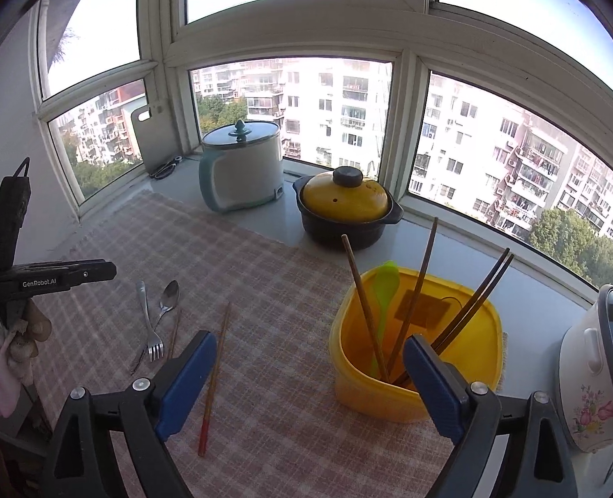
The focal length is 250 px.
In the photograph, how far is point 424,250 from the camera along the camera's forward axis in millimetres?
442

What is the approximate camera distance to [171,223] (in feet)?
1.632

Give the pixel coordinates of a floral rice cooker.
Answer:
(593,372)

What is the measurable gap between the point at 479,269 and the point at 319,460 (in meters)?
0.427

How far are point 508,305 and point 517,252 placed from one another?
0.154 m

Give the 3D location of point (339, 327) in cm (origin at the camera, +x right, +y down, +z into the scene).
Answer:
(2.4, 5.6, 17.4)

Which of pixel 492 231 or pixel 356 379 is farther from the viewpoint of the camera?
pixel 492 231

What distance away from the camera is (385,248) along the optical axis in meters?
0.441

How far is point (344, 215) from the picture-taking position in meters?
0.376

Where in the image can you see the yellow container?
(413,396)

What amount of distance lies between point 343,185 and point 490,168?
315mm

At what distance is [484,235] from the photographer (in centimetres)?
45.0

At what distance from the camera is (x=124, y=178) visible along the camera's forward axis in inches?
25.67

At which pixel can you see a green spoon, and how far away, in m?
[386,289], 0.219 m

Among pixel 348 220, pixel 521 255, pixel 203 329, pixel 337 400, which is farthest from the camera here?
pixel 521 255

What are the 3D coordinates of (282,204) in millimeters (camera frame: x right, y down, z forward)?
(-53, -98, 543)

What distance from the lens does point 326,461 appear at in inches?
7.85

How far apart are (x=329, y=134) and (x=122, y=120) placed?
0.658 m

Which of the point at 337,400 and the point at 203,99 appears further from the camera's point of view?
the point at 203,99

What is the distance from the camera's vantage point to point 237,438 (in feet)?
0.713
